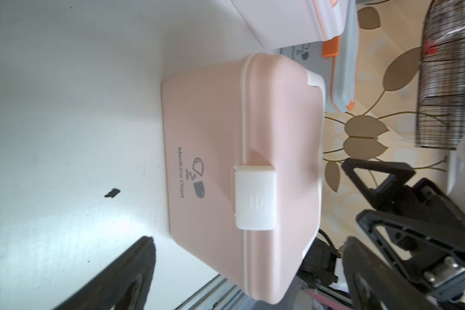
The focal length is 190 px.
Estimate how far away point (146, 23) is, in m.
0.209
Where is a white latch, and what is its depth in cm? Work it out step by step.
Position in the image: (254, 178)
Endpoints: (255, 166), (255, 230)
Size in the image = 230 − 166 = 64 px
Actual size ≈ 4.6 cm
Depth = focal length × actual size ÷ size in the image = 190 × 4.6 ÷ 64 = 13.7 cm
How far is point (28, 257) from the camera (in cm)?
14.9
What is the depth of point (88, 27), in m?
0.169
